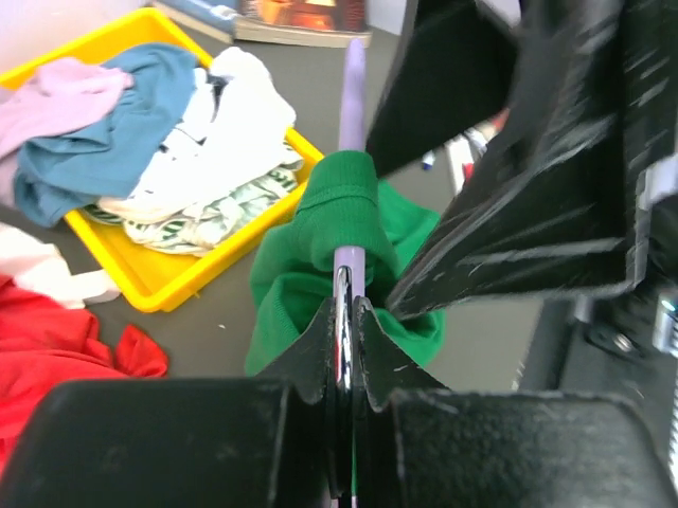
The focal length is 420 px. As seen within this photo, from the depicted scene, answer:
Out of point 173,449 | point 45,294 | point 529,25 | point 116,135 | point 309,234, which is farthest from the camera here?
point 116,135

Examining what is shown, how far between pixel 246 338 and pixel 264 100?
9.91 inches

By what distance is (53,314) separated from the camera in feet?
1.25

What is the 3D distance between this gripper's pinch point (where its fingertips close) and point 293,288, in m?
0.06

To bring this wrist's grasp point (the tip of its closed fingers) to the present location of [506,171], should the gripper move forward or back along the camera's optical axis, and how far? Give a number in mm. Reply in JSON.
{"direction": "back", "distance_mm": 44}

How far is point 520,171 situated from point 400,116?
100 millimetres

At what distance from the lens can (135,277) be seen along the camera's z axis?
432 millimetres

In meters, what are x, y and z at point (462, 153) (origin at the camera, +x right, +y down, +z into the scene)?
(0.154, -0.132, 0.540)

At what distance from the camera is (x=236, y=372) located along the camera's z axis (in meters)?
0.42

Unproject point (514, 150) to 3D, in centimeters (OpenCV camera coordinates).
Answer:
(4.2, -2.6, 10.3)

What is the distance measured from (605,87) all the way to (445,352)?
1.243 ft

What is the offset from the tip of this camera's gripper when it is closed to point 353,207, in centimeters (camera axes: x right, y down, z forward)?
(0.2, -3.7, 1.2)

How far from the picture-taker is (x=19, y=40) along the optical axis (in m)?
0.51

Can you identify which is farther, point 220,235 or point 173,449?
point 220,235

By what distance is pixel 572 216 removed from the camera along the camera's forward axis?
0.12 meters

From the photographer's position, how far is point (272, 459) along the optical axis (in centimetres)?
3.2

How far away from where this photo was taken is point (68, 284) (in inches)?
16.39

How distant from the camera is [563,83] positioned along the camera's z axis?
86 mm

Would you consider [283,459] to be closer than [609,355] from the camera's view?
Yes

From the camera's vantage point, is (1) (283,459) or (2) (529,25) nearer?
(1) (283,459)

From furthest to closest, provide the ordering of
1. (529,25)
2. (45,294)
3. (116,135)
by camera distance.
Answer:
(116,135) > (45,294) > (529,25)

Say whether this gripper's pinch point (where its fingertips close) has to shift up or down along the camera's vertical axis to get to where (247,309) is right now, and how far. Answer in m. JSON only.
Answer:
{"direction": "down", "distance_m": 0.040}

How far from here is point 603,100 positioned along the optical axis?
3.50 inches

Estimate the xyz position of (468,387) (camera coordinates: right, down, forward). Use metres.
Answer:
(0.010, 0.011, 0.033)

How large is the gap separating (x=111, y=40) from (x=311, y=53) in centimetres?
27.1

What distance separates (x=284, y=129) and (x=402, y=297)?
1.203 ft

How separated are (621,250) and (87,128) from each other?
48.2cm
